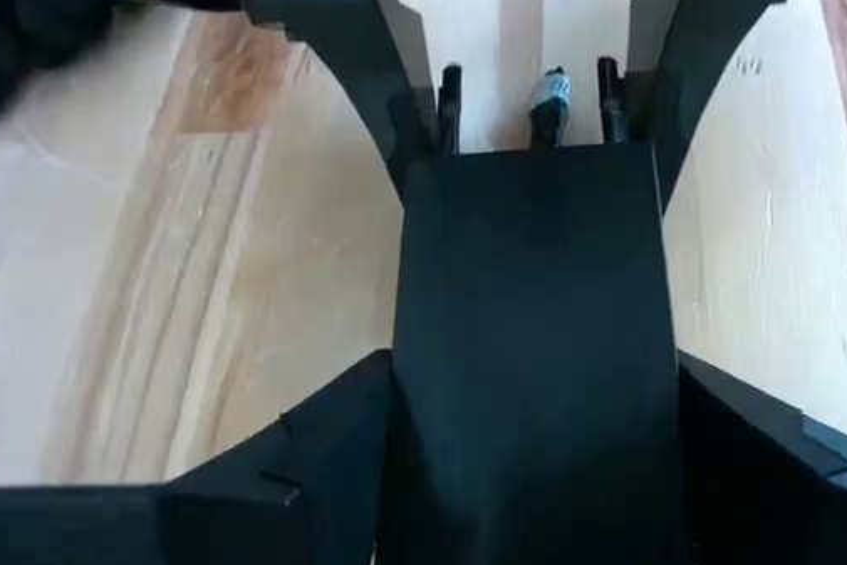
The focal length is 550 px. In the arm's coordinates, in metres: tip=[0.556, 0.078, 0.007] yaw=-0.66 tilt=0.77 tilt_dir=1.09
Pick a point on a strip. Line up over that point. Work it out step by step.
Strip: pixel (540, 369)
Going straight down, the gripper lands at: (543, 378)
Error right in the picture ~ 0.000 m
Error up in the picture ~ -0.004 m
Picture right, in the arm's axes = (cos(yaw), sin(yaw)) = (cos(-0.66), sin(-0.66)) = (0.790, -0.613)
Picture up, in the arm's axes = (-sin(yaw), cos(yaw)) = (0.613, 0.790)
Move = error right * picture right + error up * picture up = 0.000 * (0.790, -0.613) + (-0.004) * (0.613, 0.790) = (-0.002, -0.003) m
Goal = tip + move = (0.556, 0.078) + (-0.002, -0.003) = (0.554, 0.075) m
Length of the move = sqrt((-0.002)**2 + (-0.003)**2) = 0.004 m
Lined up before the move (within 0.02 m)? 0.004 < 0.02, so yes
